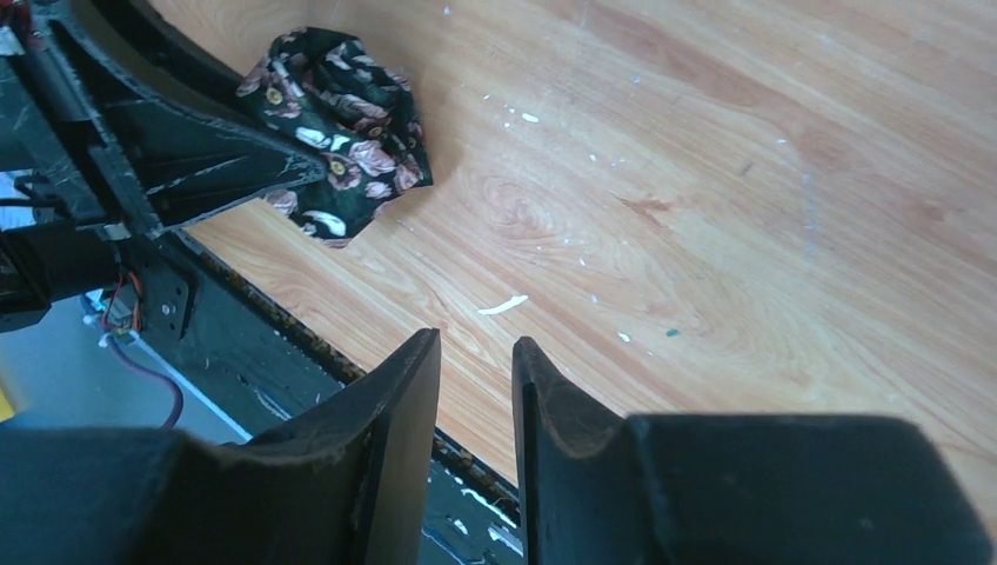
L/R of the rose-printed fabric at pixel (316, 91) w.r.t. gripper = left
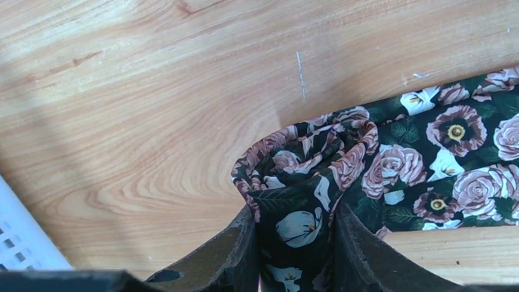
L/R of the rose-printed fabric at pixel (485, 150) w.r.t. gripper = right
